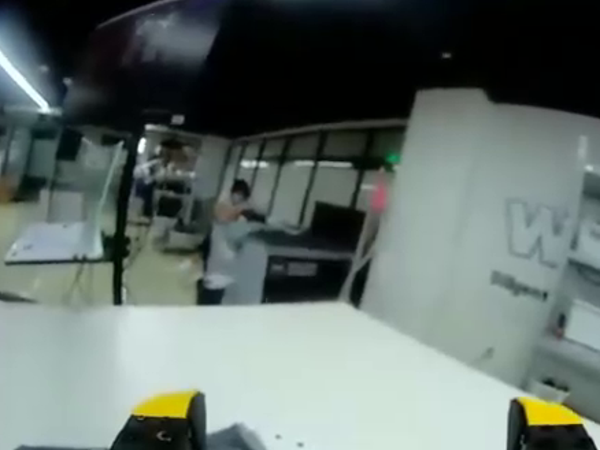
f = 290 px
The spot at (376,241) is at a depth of 272cm.
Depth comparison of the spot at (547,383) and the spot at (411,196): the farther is the spot at (411,196).
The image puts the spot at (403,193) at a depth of 264cm.
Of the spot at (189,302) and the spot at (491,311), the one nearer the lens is the spot at (491,311).
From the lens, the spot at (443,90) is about 247cm away.
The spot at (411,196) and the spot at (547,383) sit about 210cm from each other.
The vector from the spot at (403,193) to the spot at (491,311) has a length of 136cm.
